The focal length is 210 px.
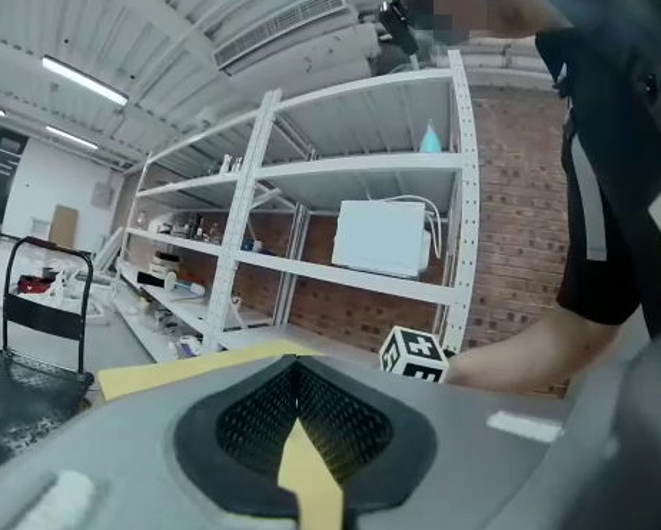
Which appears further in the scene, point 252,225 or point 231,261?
point 252,225

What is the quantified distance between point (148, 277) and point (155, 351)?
0.591 m

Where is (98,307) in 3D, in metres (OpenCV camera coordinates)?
(-2.403, 0.503, 1.485)

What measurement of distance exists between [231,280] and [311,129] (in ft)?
3.310

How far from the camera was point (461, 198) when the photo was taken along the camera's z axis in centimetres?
86.0

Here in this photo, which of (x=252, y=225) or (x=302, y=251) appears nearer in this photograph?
(x=302, y=251)

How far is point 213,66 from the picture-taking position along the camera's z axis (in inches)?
54.19

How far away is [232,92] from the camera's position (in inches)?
75.23

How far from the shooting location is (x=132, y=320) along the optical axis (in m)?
1.479

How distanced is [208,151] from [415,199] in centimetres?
166.1

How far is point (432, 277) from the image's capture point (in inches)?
47.89

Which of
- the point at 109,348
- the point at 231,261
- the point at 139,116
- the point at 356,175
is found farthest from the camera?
the point at 139,116

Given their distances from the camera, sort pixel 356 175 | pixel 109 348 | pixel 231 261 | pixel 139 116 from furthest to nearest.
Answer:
pixel 139 116 > pixel 109 348 > pixel 231 261 > pixel 356 175

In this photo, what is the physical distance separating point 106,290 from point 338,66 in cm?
349.6

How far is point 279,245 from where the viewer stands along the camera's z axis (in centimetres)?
162.4

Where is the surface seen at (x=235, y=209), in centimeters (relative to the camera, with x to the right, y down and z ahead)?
(-47.1, -27.7, 98.8)

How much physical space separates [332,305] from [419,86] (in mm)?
1277

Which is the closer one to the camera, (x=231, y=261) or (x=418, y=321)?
(x=231, y=261)

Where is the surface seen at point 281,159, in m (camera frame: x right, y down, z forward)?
(-0.386, -0.866, 1.620)

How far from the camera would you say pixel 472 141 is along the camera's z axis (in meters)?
0.598

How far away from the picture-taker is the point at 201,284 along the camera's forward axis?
6.369ft

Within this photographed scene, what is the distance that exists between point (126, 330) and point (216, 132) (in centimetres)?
204.8

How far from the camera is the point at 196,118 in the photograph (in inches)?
54.74
